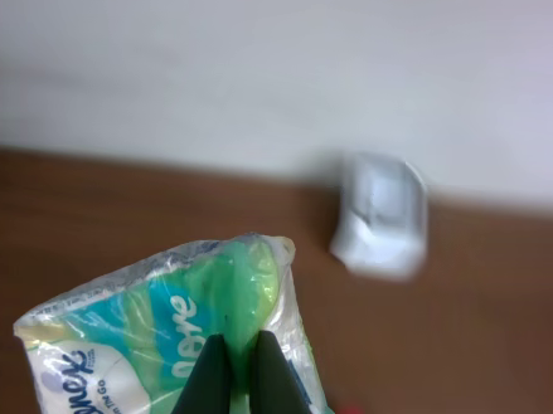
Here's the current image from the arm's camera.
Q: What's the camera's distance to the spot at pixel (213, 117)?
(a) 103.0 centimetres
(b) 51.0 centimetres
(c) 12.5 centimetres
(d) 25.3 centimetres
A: b
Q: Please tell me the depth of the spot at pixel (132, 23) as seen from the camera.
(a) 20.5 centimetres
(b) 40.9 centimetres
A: b
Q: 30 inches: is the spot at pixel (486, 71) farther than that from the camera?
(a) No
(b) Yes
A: a
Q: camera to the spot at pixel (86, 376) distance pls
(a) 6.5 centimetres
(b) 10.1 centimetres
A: b
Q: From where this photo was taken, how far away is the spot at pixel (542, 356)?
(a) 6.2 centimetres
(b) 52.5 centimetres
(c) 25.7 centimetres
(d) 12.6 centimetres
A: b
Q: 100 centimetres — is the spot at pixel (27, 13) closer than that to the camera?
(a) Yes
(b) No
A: a
